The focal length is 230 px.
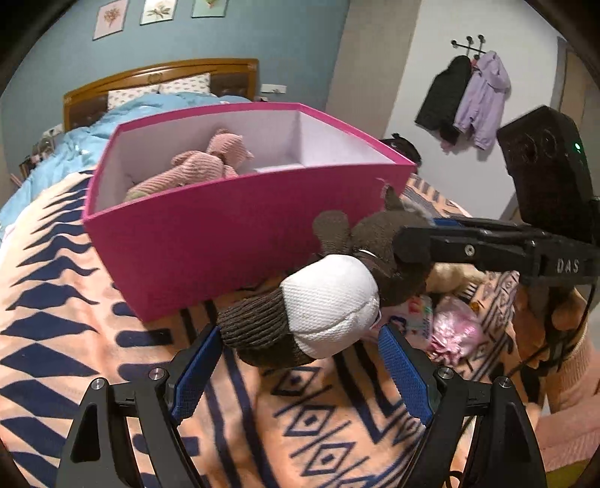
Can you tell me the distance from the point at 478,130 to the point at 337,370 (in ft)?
5.060

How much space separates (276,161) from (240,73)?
6.133 feet

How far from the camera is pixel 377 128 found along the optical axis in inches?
65.92

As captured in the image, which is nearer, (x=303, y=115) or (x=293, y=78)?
(x=303, y=115)

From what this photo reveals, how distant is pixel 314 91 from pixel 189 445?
2.638m

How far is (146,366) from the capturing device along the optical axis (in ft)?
0.425

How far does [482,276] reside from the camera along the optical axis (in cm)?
20.3

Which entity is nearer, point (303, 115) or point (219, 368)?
point (219, 368)

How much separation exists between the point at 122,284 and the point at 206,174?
0.556ft

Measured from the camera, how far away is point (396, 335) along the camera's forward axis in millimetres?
98

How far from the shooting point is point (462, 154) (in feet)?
3.748

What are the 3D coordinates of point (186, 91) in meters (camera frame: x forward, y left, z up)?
(1.193, 0.854, 1.292)

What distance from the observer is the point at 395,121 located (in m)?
1.499

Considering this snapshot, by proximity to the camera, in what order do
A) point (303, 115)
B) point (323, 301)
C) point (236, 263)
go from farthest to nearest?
point (303, 115) → point (236, 263) → point (323, 301)

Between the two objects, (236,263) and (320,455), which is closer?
(320,455)

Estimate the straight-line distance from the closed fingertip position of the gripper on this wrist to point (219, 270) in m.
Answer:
0.076

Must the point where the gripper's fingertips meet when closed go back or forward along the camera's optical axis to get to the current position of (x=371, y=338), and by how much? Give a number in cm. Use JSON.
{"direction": "forward", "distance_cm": 4.3}

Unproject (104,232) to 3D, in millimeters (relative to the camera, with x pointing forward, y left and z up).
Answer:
(88, 103, 17)

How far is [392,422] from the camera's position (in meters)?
0.136

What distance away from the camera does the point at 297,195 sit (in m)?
0.154

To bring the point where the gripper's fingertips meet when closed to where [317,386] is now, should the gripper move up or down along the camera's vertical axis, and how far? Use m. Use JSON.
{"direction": "down", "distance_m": 0.054}

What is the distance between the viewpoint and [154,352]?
0.139 meters

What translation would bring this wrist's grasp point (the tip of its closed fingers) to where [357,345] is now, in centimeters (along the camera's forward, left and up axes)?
(5.0, -4.7, -3.2)

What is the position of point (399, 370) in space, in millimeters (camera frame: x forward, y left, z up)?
(84, -41, -44)

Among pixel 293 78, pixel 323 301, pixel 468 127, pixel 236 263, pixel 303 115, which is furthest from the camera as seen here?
pixel 293 78

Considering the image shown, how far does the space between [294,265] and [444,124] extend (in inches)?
61.83

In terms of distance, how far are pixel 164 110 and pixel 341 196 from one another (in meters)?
1.477
